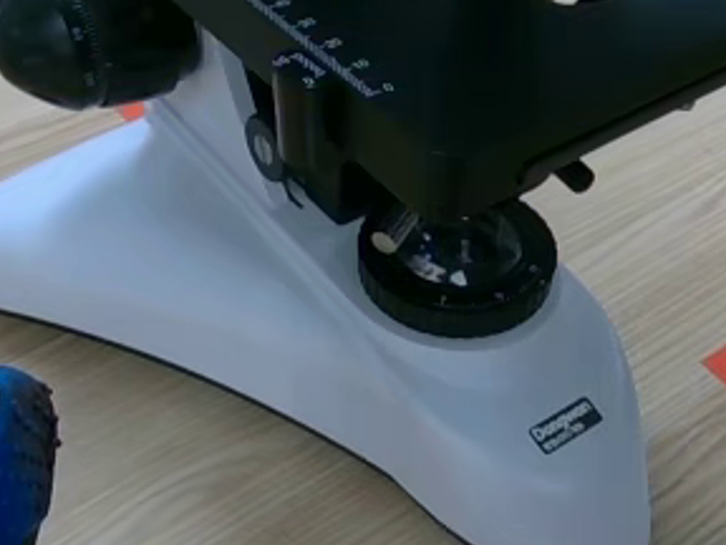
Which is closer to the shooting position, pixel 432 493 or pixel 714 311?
pixel 432 493

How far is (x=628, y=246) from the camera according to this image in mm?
456

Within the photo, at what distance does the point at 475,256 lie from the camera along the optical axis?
31.3 cm

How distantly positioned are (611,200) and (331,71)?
0.285 metres

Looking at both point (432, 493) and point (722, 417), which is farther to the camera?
point (722, 417)

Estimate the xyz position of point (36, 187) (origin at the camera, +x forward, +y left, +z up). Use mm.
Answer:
(403, 129, 33)

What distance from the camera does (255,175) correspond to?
339mm

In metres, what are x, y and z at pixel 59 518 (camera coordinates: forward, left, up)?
(0.346, 0.109, -0.088)

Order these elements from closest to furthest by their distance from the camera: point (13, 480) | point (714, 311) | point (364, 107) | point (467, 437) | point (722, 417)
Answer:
point (13, 480) → point (364, 107) → point (467, 437) → point (722, 417) → point (714, 311)

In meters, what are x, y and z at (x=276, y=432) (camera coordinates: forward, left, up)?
(0.376, 0.033, -0.061)

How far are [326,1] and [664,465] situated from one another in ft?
0.723

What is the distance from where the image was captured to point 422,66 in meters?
0.222

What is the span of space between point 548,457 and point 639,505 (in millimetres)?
40

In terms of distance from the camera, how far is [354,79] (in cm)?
22.0

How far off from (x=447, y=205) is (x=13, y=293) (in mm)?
242

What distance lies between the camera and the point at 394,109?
213mm

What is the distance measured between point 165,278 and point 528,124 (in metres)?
0.187

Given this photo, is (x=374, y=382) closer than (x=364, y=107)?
No

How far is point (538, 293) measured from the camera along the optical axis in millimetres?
316

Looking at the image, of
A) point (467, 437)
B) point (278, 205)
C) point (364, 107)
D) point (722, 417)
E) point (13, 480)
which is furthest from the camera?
point (722, 417)

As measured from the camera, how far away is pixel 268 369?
34.5 cm

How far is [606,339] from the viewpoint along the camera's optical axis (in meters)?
0.330
